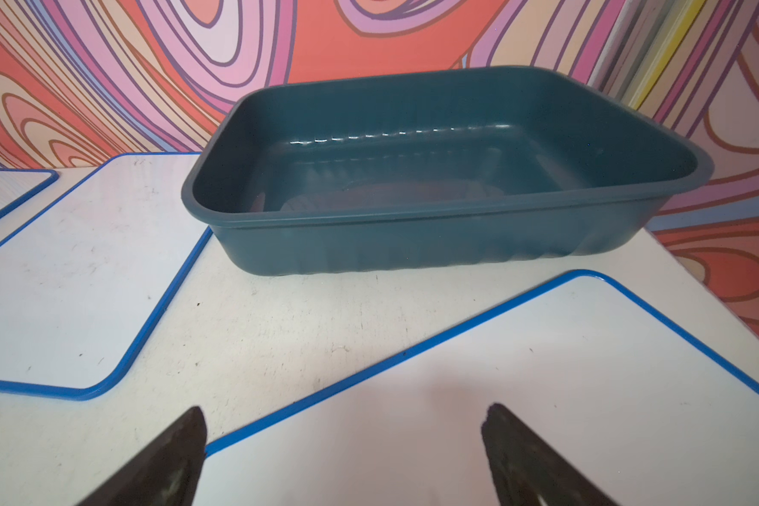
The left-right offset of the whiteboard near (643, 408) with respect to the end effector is 6.3 in right.
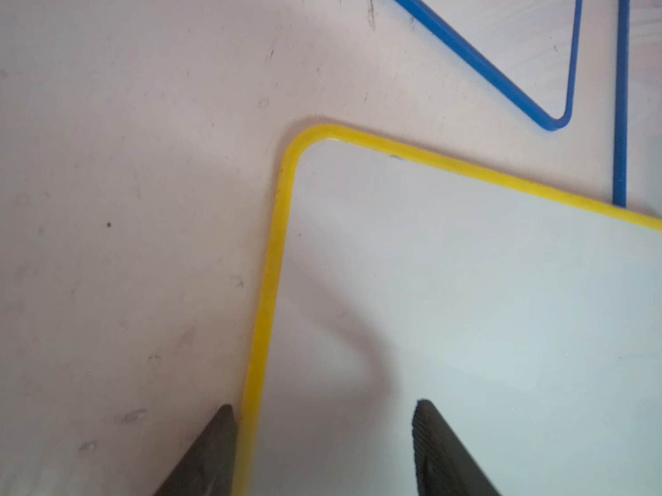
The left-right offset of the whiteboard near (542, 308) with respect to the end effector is 4.7 in right.
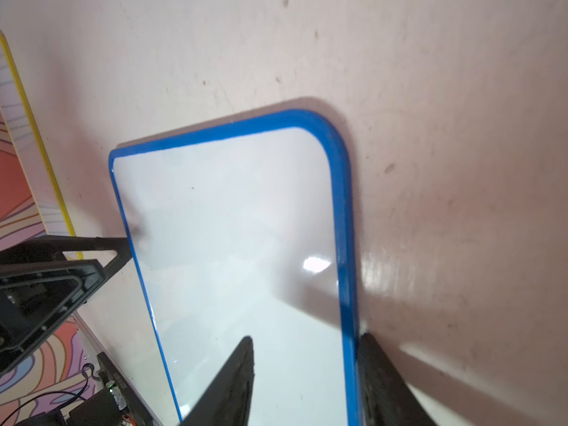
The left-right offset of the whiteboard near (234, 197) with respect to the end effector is 1.5 in left.
